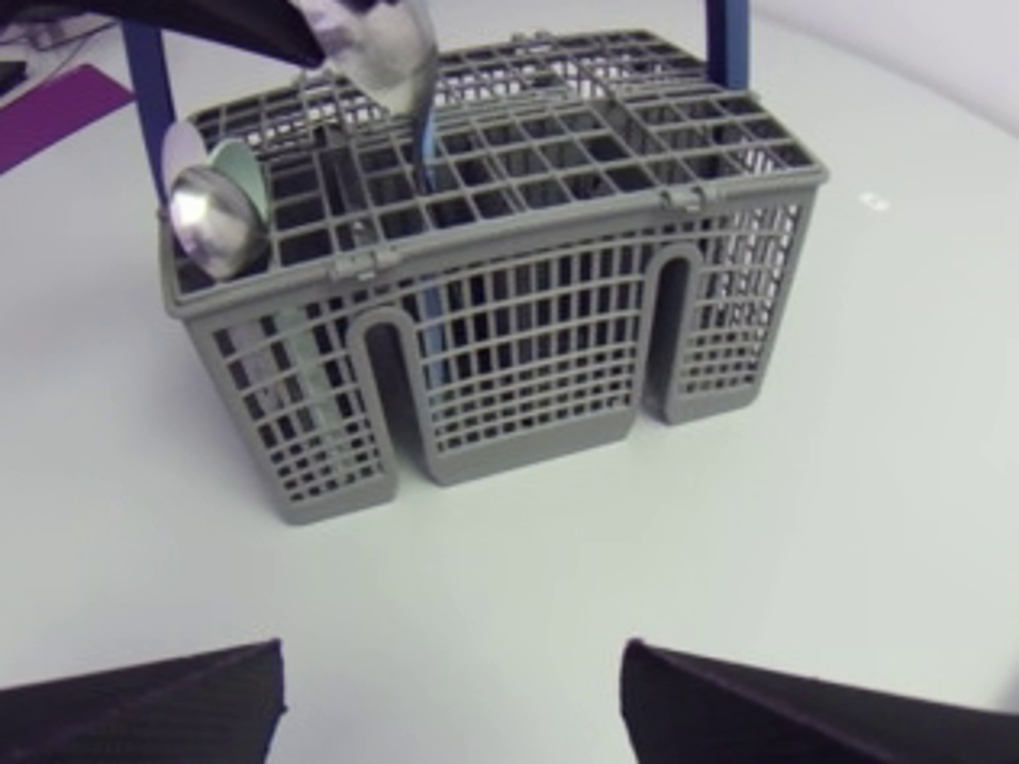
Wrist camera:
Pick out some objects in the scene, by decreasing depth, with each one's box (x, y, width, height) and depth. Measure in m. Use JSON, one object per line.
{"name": "gray plastic cutlery basket", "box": [161, 32, 665, 490], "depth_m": 0.207}
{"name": "metal spoon", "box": [168, 164, 100, 116], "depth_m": 0.187}

